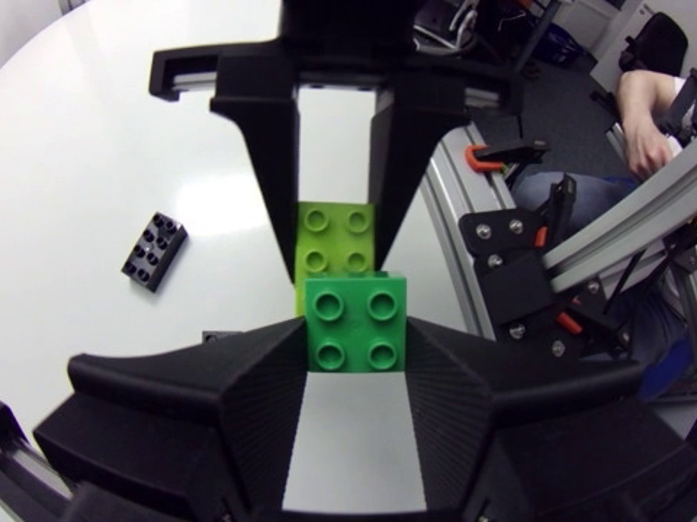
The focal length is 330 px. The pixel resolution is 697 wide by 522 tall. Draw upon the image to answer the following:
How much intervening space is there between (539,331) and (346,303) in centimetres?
21.6

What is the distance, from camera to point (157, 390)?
0.035 metres

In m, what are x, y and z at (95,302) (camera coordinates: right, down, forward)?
(-0.228, 0.042, 0.232)

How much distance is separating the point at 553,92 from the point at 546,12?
79.9cm

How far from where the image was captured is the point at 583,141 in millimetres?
1596

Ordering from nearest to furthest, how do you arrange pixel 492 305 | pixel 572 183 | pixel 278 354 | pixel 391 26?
pixel 278 354 < pixel 391 26 < pixel 492 305 < pixel 572 183

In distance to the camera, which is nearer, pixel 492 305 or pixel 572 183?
pixel 492 305

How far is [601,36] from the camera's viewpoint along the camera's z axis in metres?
2.050

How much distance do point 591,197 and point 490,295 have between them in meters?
0.531

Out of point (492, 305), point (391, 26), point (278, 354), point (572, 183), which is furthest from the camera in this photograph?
point (572, 183)

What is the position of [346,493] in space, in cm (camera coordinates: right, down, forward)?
(-0.2, 18.6, 21.6)

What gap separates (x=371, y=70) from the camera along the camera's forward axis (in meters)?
0.109

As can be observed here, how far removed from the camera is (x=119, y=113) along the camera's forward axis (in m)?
0.307

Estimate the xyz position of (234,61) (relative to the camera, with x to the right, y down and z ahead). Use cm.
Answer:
(-4.1, -7.0, 9.7)

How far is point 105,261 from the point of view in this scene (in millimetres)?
247

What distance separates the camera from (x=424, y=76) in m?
0.106

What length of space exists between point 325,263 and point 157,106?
0.348 meters

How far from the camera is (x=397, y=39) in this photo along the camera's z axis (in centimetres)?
9.9

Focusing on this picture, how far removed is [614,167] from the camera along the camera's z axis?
1.585m

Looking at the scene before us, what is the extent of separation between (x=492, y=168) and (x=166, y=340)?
0.339m

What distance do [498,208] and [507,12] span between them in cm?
151.0

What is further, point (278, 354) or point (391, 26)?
point (391, 26)

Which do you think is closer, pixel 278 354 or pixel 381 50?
pixel 278 354
